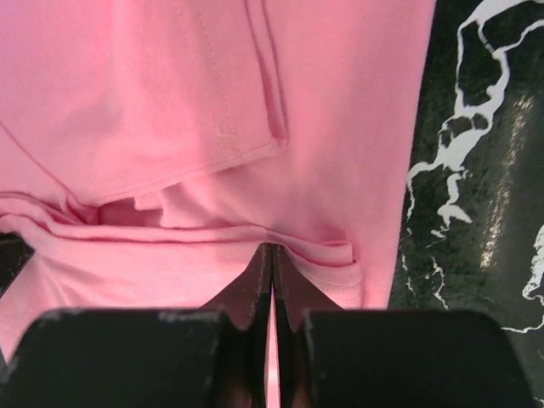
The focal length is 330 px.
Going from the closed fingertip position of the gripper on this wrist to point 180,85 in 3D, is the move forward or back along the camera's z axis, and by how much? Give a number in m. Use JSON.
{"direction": "back", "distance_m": 0.029}

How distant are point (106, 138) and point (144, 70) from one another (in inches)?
1.34

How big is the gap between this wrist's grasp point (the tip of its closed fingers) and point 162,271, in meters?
0.06

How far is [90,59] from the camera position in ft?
0.42

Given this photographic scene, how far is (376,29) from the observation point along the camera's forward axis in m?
0.11

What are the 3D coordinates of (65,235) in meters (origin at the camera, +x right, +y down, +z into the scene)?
(-0.105, 0.014, 0.164)

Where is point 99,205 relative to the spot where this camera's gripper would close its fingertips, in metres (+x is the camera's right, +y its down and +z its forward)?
(-0.082, -0.020, 0.008)

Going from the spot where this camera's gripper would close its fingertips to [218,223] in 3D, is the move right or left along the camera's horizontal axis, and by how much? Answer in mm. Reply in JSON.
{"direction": "left", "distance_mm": 24}

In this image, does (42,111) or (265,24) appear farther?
(42,111)

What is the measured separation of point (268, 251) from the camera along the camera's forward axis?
0.13m

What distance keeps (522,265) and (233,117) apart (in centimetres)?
13.2

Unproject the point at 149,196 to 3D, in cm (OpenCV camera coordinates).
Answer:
(-5.7, -0.5, 14.9)

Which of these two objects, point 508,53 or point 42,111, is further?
point 42,111

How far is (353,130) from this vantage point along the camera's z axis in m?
0.12

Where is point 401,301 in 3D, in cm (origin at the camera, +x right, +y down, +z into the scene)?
(6.0, 4.4, 15.6)

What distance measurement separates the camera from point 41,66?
13.4 cm

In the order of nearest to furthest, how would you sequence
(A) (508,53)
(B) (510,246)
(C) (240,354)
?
(C) (240,354)
(A) (508,53)
(B) (510,246)

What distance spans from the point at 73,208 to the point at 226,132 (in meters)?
0.09

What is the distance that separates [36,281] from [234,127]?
0.517ft

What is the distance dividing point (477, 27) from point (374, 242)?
0.08 metres

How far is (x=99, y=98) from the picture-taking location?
0.13 meters

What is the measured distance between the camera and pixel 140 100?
0.12 m

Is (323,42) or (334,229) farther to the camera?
(334,229)

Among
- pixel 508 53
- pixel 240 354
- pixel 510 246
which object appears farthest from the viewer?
pixel 510 246

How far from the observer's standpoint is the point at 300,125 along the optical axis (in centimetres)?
12.6

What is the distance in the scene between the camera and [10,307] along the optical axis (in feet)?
0.65

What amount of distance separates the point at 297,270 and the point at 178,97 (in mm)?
76
